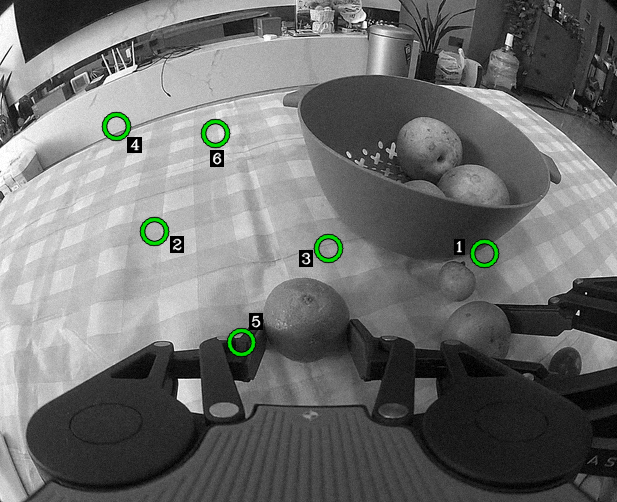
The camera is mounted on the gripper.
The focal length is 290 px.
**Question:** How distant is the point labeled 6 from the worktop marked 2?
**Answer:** 6.2 in

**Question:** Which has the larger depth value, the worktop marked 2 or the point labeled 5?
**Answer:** The worktop marked 2

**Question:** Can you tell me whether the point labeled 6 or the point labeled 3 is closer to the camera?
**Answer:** The point labeled 3

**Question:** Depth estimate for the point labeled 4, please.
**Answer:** 45.6 in

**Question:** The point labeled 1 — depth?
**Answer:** 7.8 in

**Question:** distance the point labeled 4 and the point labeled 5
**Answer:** 64.0 in

